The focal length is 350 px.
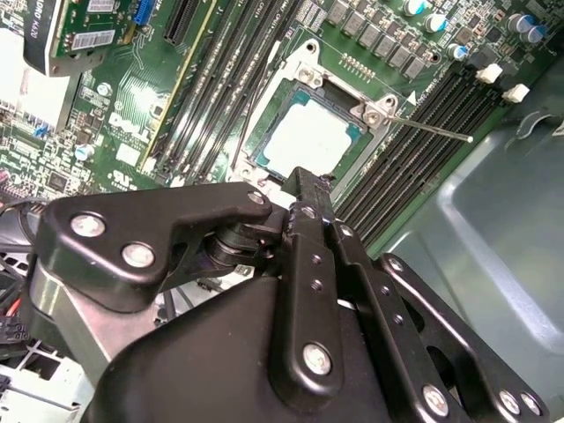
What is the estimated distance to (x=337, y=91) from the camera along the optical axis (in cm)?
20.1

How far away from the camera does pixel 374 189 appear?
0.23 m

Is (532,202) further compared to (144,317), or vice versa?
(532,202)

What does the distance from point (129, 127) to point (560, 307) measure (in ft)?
0.78

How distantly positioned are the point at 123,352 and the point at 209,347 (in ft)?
0.05

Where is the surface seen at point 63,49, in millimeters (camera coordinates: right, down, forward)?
(-85, -63, 135)

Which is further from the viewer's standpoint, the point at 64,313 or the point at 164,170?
the point at 164,170

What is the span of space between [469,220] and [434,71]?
0.09 meters

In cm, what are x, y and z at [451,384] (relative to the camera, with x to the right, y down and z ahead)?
(4.5, 4.6, 9.1)

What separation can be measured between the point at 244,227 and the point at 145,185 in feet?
0.52

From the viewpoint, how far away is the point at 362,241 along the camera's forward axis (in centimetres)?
25.0

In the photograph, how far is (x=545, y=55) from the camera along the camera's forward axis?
7.49 inches

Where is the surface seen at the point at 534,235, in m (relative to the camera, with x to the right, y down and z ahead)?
(0.116, 0.012, 0.158)

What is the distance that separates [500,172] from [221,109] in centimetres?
16.5

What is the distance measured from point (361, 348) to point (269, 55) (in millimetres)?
166

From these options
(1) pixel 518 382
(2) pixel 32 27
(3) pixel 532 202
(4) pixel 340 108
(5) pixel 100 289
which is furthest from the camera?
(4) pixel 340 108

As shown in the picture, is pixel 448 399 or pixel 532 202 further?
pixel 532 202

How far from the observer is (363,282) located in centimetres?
9.5

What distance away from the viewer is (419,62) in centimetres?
18.8

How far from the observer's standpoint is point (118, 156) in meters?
0.23

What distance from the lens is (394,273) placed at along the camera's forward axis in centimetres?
11.3

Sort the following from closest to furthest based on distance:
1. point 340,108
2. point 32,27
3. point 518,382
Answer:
point 518,382 → point 32,27 → point 340,108

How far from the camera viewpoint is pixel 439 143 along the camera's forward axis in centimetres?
21.2
